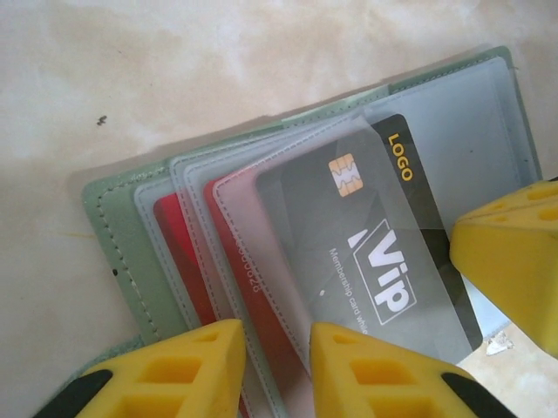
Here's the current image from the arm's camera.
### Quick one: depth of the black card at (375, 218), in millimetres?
Looks like 108 mm.

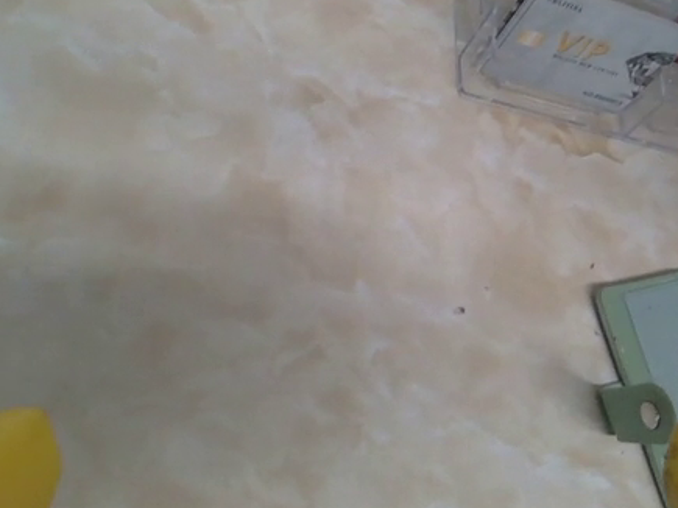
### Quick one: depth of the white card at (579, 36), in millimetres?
Looks like 264 mm.

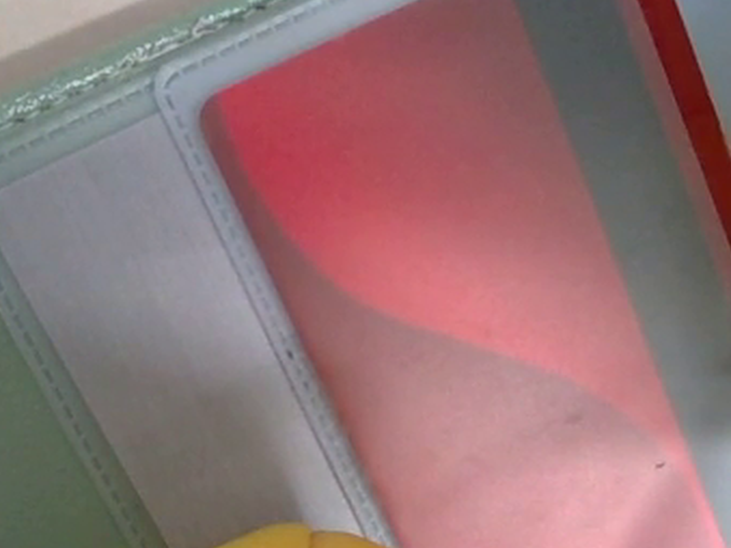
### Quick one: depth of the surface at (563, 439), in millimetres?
Looks like 104 mm.

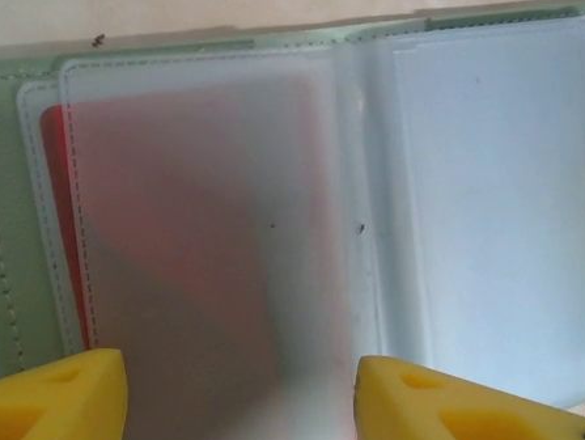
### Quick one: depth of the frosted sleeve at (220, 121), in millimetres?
Looks like 99 mm.

